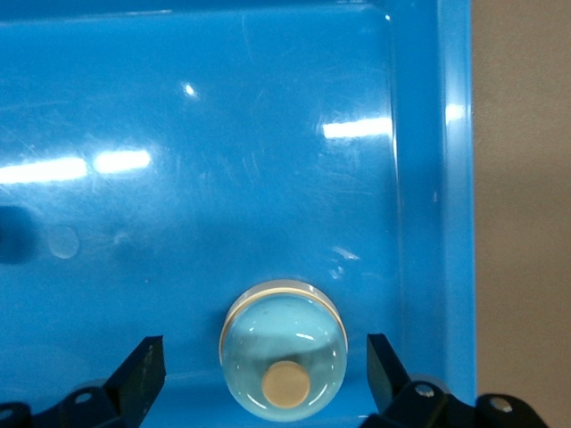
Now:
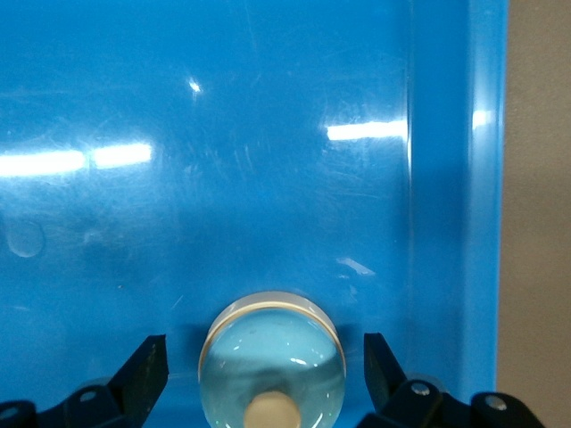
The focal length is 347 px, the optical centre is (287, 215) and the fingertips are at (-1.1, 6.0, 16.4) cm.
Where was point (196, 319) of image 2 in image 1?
[215, 306]
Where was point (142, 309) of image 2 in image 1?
[168, 300]
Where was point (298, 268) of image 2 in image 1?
[302, 259]
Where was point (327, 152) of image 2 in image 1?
[324, 156]
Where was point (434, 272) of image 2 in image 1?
[420, 258]
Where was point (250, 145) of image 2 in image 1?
[256, 153]
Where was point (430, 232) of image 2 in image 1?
[415, 222]
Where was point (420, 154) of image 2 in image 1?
[404, 154]
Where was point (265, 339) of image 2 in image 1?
[277, 319]
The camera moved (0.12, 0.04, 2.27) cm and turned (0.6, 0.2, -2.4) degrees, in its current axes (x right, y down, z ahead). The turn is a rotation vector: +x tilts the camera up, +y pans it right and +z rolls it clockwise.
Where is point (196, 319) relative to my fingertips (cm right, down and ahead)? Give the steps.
In image 1: (215, 306)
Lens distortion: small
With the camera's turn undone = (215, 306) rotated by (-0.6, -0.2, 2.4) degrees = (210, 307)
Shift in x = 210 - 196 = 14 px
Pixels from centre = 210 - 287 = -77 px
Depth = (focal length · move right - pixels from centre · move ahead) / shift = (347 · 0.12 - (-77) · 2.27) / 14 = (41.64 - (-174.79)) / 14 = 216.43 / 14 = 15.5 cm
Right of the camera = (x - centre x) · depth / focal length = (196 - 287) · 15.5 / 347 = -4.1 cm
Down from the camera = (y - centre y) · depth / focal length = (319 - 215) · 15.5 / 347 = 4.6 cm
From the fingertips = (right, down, depth) - fingertips = (-4.1, 4.6, 15.5) - (-1.1, 6.0, 16.4) = (-3.0, -1.4, -0.9) cm
Between the fingers? maybe
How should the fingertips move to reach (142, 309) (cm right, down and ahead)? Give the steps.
In image 1: (168, 300)
Lens distortion: small
With the camera's turn undone = (168, 300) rotated by (-0.6, -0.2, 2.4) degrees = (163, 299)
Shift in x = 163 - 142 = 21 px
Pixels from centre = 163 - 287 = -124 px
Depth = (focal length · move right - pixels from centre · move ahead) / shift = (347 · 0.12 - (-124) · 2.27) / 21 = (41.64 - (-281.48)) / 21 = 323.12 / 21 = 15.4 cm
Right of the camera = (x - centre x) · depth / focal length = (142 - 287) · 15.4 / 347 = -6.4 cm
Down from the camera = (y - centre y) · depth / focal length = (309 - 215) · 15.4 / 347 = 4.2 cm
From the fingertips = (right, down, depth) - fingertips = (-6.4, 4.2, 15.4) - (-1.1, 6.0, 16.4) = (-5.3, -1.8, -1.0) cm
Between the fingers? no
